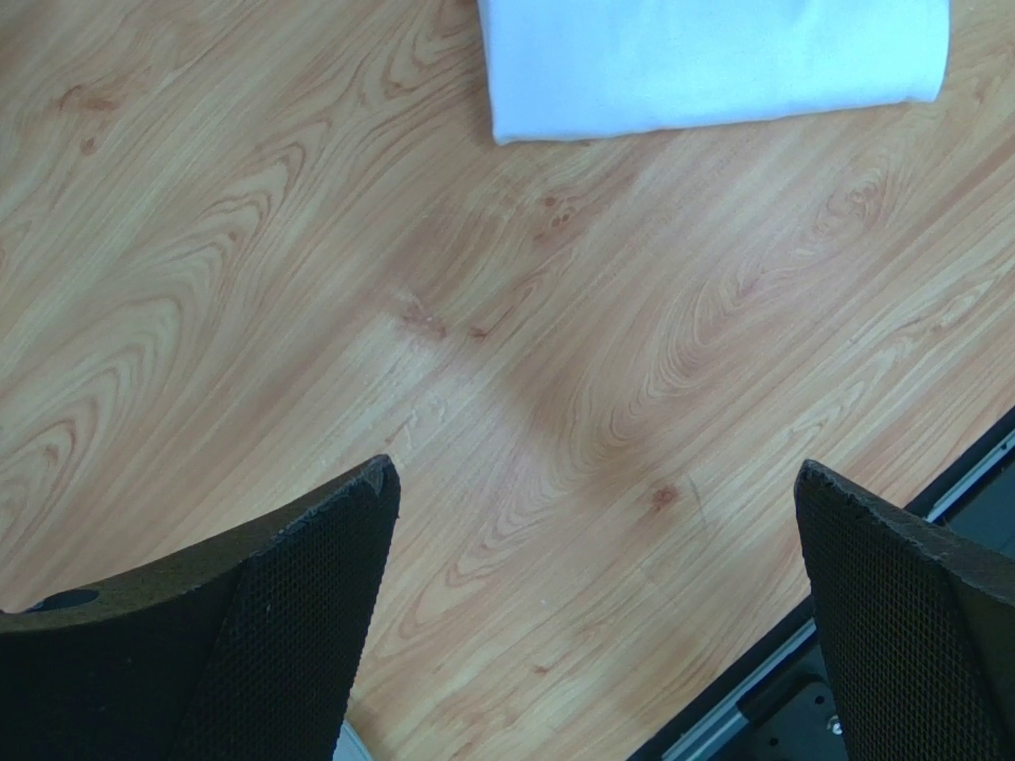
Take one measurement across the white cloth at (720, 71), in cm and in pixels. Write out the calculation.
Physical span ≈ 22.7 cm
Endpoints: (488, 71), (943, 71)
Span in pixels = 943 - 488 = 455 px
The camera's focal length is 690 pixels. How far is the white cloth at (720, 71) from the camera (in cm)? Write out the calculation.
Distance from the camera = focal length × physical span / span in pixels = 690 × 22.7 / 455 = 34.4 cm
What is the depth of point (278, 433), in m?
0.365
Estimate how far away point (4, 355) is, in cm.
34.0
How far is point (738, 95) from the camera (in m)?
0.340
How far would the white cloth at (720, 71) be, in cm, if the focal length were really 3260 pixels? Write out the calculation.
Distance from the camera = focal length × physical span / span in pixels = 3260 × 22.7 / 455 = 162.6 cm
